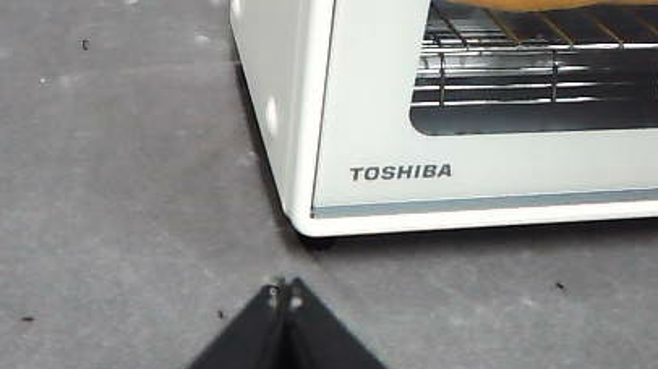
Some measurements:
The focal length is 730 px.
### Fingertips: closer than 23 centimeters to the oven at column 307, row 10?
yes

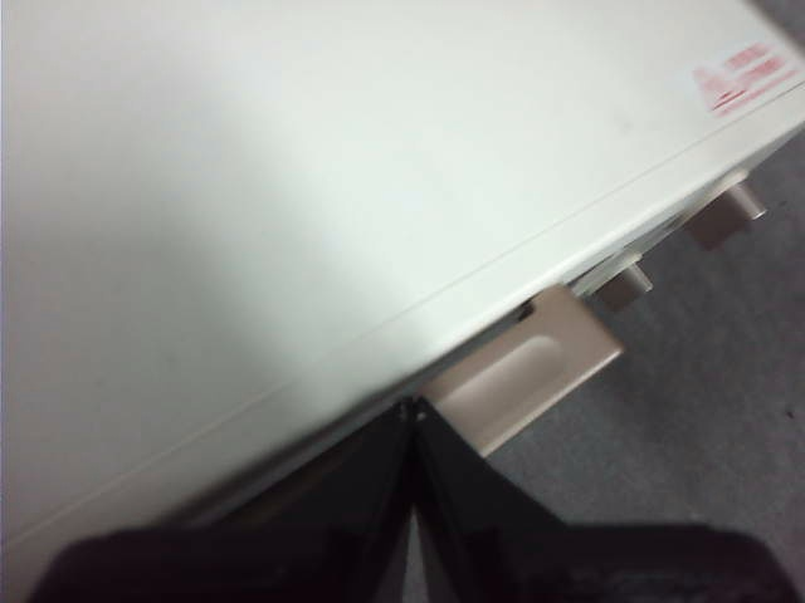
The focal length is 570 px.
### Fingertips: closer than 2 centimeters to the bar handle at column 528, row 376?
no

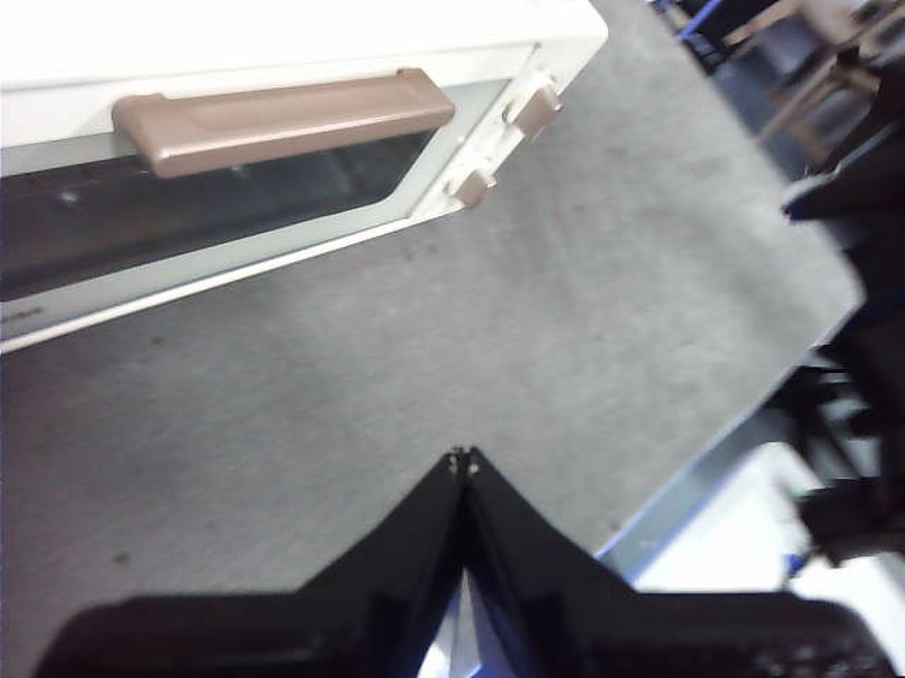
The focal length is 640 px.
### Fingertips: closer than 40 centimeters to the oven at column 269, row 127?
yes

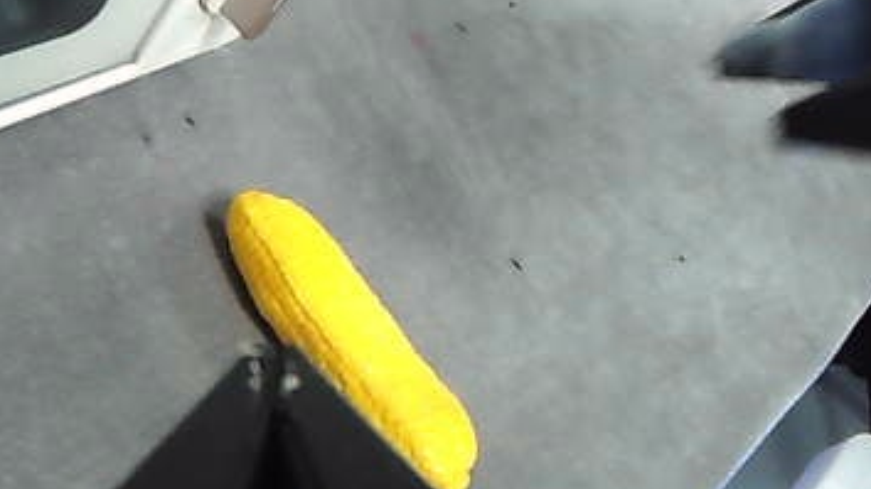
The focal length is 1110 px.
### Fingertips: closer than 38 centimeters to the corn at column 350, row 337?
yes

